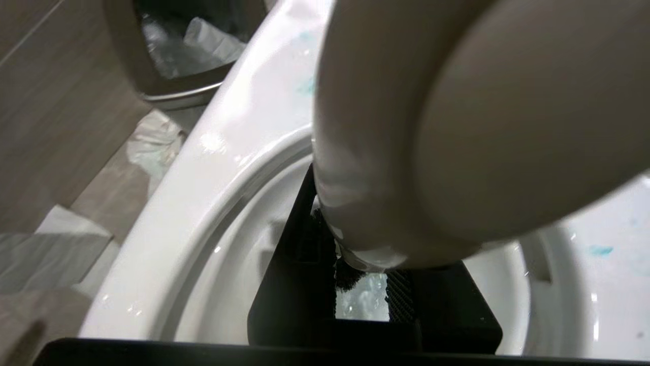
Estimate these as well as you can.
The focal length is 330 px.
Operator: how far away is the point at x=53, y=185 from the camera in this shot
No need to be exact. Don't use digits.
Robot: Fifty-eight centimetres
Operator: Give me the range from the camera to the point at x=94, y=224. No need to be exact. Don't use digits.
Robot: Sixty-three centimetres
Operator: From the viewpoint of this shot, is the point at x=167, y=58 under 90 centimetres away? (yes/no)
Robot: Yes
